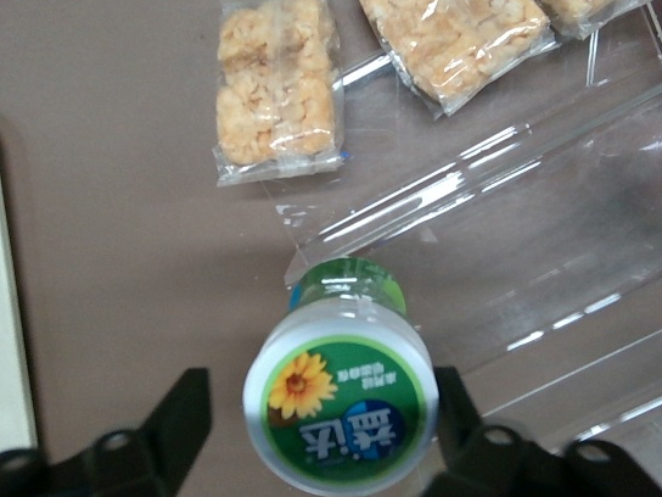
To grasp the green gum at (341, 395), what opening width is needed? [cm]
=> 5.4 centimeters
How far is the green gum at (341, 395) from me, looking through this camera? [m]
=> 0.132 meters
